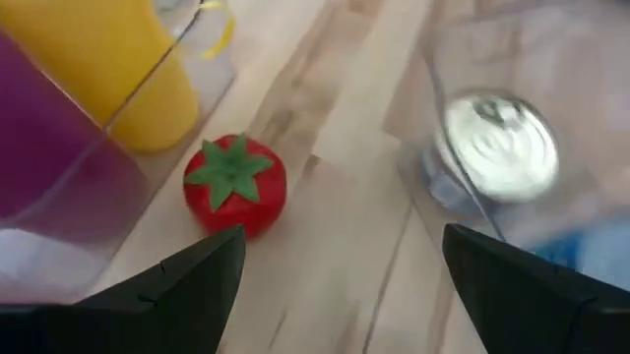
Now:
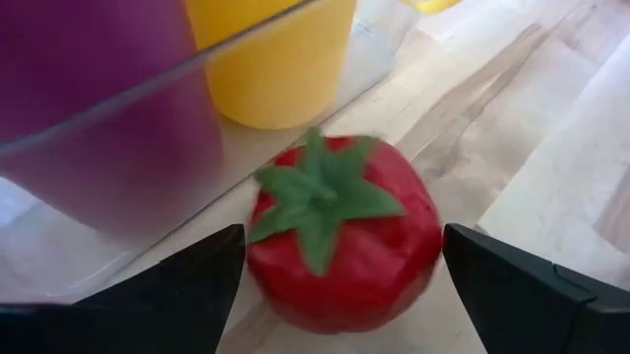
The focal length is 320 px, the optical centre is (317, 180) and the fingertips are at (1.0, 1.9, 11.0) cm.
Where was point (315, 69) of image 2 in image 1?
[172, 104]
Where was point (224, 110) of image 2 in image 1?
[132, 148]
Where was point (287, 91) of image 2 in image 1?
[162, 123]
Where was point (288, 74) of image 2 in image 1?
[156, 114]
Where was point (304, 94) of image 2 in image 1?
[175, 119]
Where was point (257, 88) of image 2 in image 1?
[142, 130]
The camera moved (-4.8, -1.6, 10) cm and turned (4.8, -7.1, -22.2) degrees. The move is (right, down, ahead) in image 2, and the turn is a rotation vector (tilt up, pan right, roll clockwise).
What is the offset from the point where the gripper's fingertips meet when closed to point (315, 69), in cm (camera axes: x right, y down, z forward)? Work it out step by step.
Same point in image 1: (172, 104)
Lens distortion: small
With the camera's turn undone = (172, 104) rotated by (-4.8, 7.1, 22.2) degrees = (251, 95)
Shift in x = 251 - 315 = -64 px
Pixels from centre = 251 - 317 = -66 px
Depth = (focal length * move right - pixels from centre * move ahead) / shift = (320 * (-4.8) - (-66) * 10) / (-64) = (-1536 - (-660)) / (-64) = -876 / (-64) = 13.7 cm
Right of the camera = (x - centre x) * depth / focal length = (315 - 317) * 13.7 / 320 = -0.1 cm
Down from the camera = (y - centre y) * depth / focal length = (69 - 180) * 13.7 / 320 = -4.8 cm
Offset = (right, down, depth) - fingertips = (-0.1, -4.8, 13.7) - (1.0, 1.9, 11.0) = (-1.1, -6.7, 2.7) cm
Between the fingers? no
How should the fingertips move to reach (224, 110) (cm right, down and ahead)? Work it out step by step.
Same point in image 1: (132, 148)
Lens distortion: small, but the point shifts too little to triangulate reliably
Estimated depth ≈ 15.9 cm
Right of the camera = (x - centre x) * depth / focal length = (224 - 317) * 15.9 / 320 = -4.6 cm
Down from the camera = (y - centre y) * depth / focal length = (110 - 180) * 15.9 / 320 = -3.5 cm
Offset = (right, down, depth) - fingertips = (-4.6, -3.5, 15.9) - (1.0, 1.9, 11.0) = (-5.6, -5.4, 4.9) cm
Between the fingers? no
